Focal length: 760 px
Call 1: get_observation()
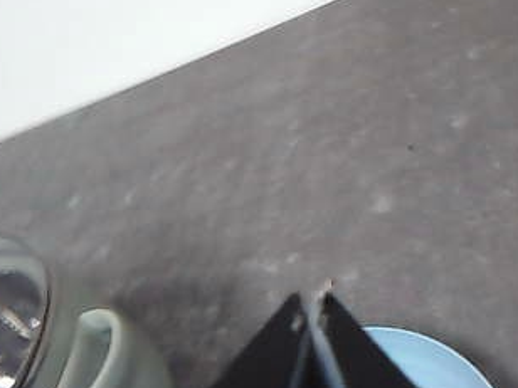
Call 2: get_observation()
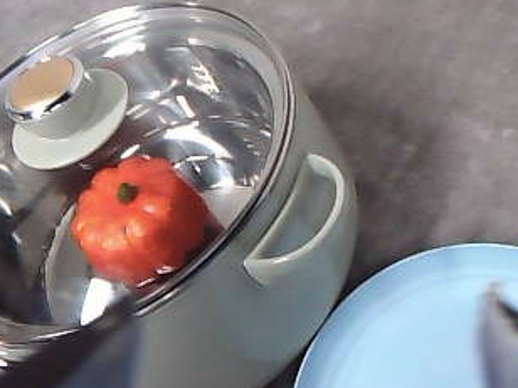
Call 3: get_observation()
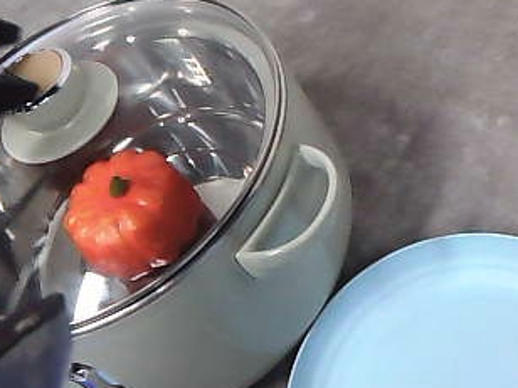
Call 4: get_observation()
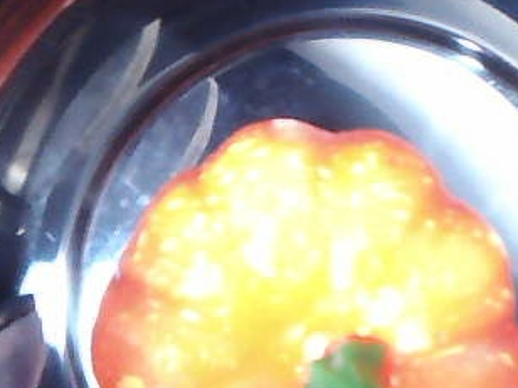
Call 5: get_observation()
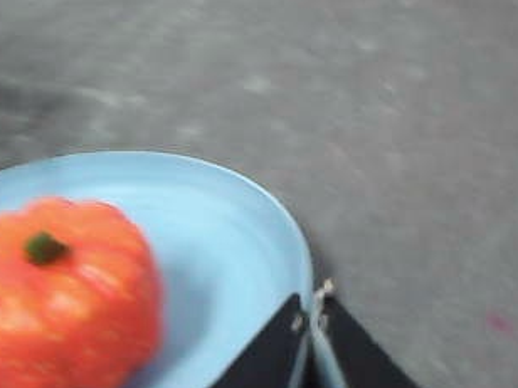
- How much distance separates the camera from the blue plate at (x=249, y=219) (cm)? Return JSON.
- {"result_cm": 35}
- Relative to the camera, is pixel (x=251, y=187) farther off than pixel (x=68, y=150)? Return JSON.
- {"result": false}
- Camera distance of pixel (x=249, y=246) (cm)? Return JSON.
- {"result_cm": 34}
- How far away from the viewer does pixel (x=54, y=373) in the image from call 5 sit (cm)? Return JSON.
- {"result_cm": 26}
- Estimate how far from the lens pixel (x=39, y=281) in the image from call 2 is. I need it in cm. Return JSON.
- {"result_cm": 51}
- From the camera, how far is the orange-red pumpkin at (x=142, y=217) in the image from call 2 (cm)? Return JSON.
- {"result_cm": 46}
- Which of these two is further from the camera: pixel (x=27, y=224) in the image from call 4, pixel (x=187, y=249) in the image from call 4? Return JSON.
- {"result": "pixel (x=27, y=224) in the image from call 4"}
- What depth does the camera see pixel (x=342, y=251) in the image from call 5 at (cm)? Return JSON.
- {"result_cm": 34}
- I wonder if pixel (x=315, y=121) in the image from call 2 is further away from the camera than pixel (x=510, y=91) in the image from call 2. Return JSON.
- {"result": false}
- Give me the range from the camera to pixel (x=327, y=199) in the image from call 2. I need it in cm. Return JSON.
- {"result_cm": 41}
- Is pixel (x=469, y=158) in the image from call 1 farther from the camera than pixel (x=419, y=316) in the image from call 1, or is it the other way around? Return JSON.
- {"result": "pixel (x=469, y=158) in the image from call 1"}
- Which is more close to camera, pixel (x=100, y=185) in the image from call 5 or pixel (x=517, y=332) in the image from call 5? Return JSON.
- {"result": "pixel (x=517, y=332) in the image from call 5"}
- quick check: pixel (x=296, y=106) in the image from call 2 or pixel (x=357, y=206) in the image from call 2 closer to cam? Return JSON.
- {"result": "pixel (x=296, y=106) in the image from call 2"}
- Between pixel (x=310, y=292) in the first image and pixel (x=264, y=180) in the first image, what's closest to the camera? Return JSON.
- {"result": "pixel (x=310, y=292) in the first image"}
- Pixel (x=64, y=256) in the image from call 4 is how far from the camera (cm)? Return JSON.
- {"result_cm": 17}
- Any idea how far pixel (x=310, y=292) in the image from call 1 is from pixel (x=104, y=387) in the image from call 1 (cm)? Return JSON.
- {"result_cm": 18}
